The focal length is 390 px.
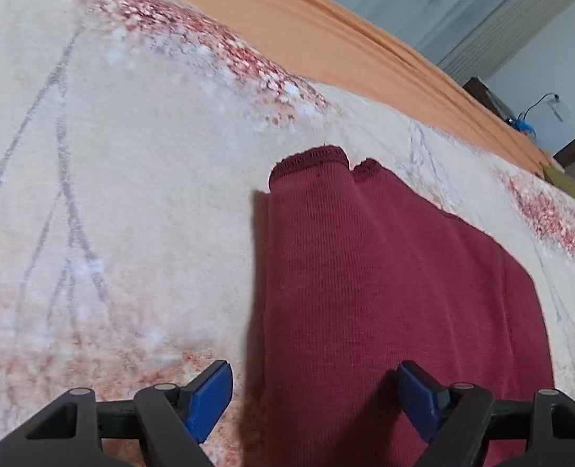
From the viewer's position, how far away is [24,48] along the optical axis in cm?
16.9

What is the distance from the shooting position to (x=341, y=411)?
13.1cm

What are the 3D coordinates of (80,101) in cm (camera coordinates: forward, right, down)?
(17.7, -10.7, -7.0)

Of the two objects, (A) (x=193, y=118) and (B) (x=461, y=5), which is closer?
(A) (x=193, y=118)

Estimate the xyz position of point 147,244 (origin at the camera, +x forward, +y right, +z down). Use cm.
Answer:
(16.1, -6.0, 0.4)

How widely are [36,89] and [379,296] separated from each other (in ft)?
0.653

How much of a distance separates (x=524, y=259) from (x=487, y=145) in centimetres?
69.7

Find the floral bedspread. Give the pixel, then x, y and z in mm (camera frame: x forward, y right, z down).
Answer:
(73, 171), at (157, -95, -29)

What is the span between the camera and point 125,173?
172 mm

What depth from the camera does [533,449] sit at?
58mm

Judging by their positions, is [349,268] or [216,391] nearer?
[216,391]

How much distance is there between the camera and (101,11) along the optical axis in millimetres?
202

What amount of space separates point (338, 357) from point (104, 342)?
0.088 meters

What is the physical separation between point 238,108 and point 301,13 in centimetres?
66.0

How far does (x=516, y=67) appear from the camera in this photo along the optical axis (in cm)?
203.4

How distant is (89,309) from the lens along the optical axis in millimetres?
133

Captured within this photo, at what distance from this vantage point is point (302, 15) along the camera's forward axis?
75.7 centimetres

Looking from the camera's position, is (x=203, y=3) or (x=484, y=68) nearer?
(x=203, y=3)
